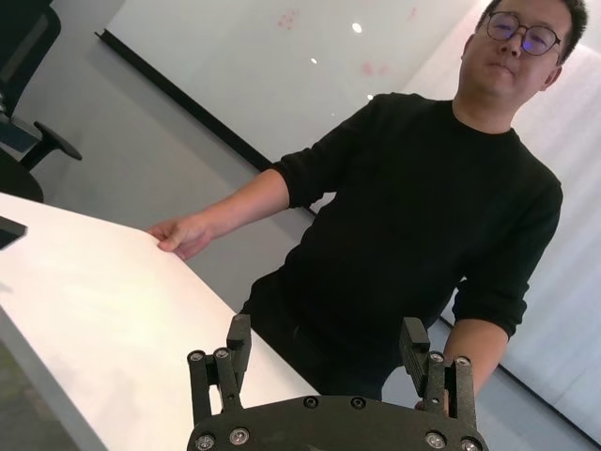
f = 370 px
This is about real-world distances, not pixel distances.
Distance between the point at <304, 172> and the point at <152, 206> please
1.04 m
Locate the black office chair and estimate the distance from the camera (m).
<23, 85>, 1.41 m
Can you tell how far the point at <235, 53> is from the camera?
1.60 m
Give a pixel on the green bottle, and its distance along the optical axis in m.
This image doesn't seem to have a green bottle in it.
